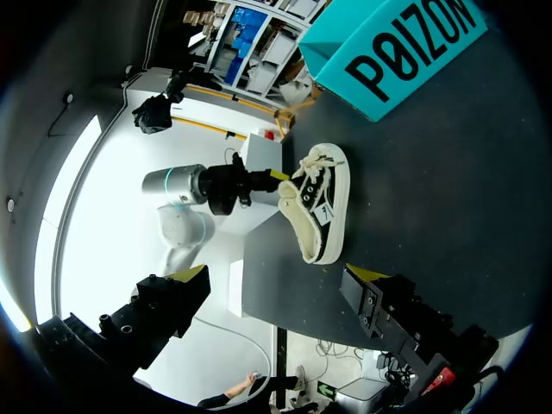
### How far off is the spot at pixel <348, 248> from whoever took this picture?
around 31 centimetres

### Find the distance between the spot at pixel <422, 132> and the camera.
around 20 centimetres

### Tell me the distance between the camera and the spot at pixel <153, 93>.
around 166 centimetres

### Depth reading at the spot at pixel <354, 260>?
around 29 centimetres

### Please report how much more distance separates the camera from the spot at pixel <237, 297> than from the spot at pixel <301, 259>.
around 86 centimetres

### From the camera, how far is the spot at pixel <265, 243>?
around 65 centimetres

